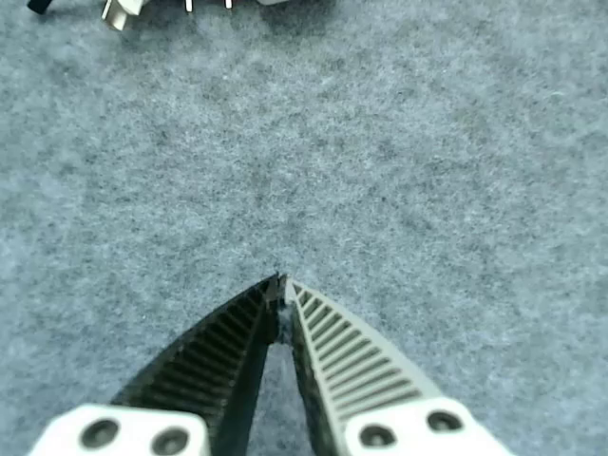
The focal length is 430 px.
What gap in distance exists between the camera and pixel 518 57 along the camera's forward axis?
14.0 centimetres

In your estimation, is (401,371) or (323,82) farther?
(323,82)

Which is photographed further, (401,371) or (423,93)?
(423,93)

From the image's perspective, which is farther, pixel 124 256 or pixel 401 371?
pixel 124 256

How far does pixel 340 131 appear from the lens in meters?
0.137

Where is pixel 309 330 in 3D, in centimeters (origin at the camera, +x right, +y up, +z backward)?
(0.1, -2.5, -10.5)

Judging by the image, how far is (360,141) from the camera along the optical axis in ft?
0.448

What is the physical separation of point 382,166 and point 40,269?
0.110 metres

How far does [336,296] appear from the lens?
0.133 m

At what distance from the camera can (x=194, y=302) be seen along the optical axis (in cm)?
13.2

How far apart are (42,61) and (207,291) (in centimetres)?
9.1

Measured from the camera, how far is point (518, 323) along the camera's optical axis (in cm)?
13.4

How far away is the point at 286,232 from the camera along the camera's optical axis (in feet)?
0.439

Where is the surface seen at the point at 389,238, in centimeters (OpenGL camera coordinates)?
(2.7, -0.3, -13.5)

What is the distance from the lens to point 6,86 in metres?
0.136

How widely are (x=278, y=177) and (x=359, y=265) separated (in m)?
0.038

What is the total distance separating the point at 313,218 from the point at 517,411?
0.086 metres

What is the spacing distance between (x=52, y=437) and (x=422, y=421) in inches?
2.39

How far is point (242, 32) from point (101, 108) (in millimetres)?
51

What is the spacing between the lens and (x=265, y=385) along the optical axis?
0.130 meters

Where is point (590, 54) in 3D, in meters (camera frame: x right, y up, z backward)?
(0.094, 0.057, -0.141)
